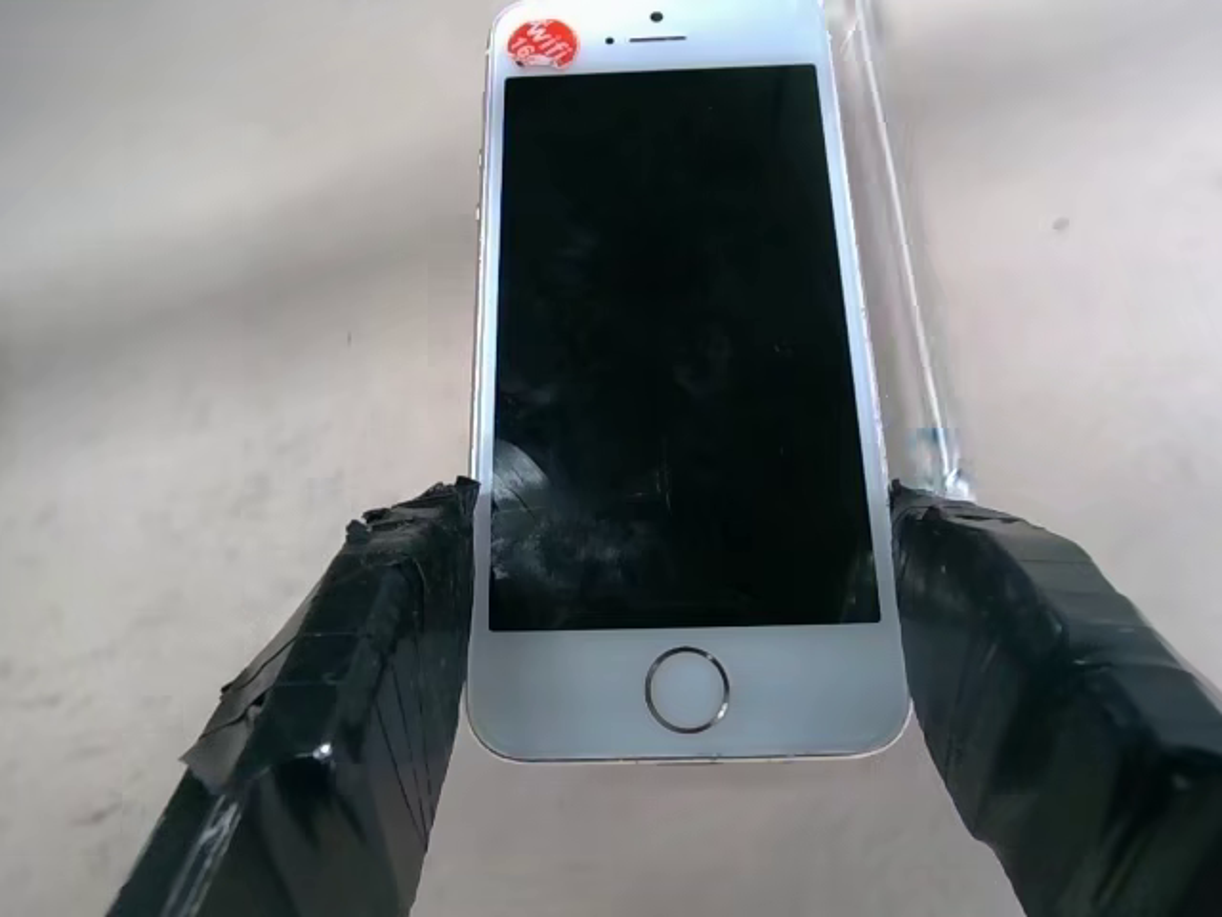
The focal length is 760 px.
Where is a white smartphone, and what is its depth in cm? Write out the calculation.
Location: (671, 390)
Edge pixels: (474, 381), (873, 381)
Apparent size = 873 - 474 = 399 px
True size ≈ 5.8 cm
Distance from the camera = focal length * true size / apparent size = 760 * 5.8 / 399 = 11.0 cm
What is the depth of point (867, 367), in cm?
11.0
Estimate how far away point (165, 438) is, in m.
0.133
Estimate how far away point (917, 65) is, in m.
0.144
